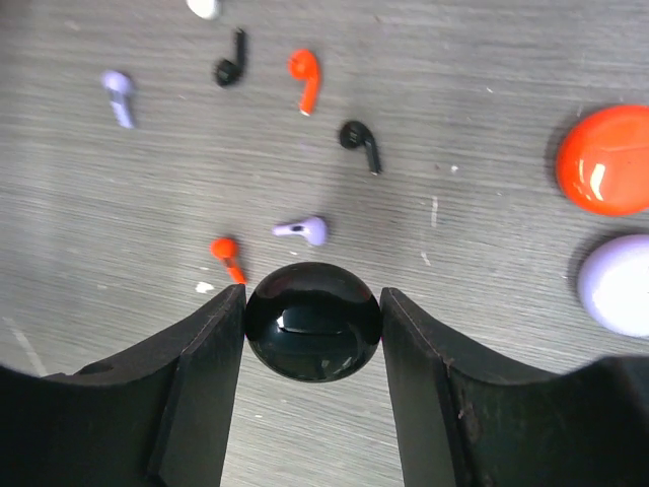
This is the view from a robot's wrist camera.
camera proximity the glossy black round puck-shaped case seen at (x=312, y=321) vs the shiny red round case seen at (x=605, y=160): glossy black round puck-shaped case
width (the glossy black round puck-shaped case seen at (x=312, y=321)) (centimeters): 4.7
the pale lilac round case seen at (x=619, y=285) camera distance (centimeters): 18.4
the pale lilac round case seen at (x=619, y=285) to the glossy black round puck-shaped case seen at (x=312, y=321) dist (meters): 0.153
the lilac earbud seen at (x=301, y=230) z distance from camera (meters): 0.224
